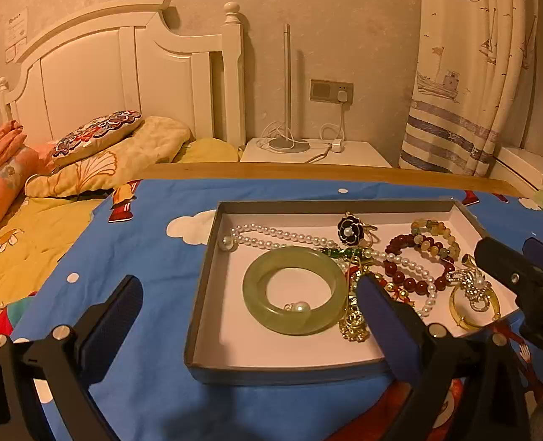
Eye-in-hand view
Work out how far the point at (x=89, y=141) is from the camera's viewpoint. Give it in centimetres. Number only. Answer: 63.5
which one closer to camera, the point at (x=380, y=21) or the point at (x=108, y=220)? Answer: point at (x=108, y=220)
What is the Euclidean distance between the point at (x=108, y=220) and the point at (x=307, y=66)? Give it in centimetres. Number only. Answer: 92.1
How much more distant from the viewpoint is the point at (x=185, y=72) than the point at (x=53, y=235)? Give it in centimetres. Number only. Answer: 36.5
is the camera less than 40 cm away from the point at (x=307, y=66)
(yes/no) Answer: no
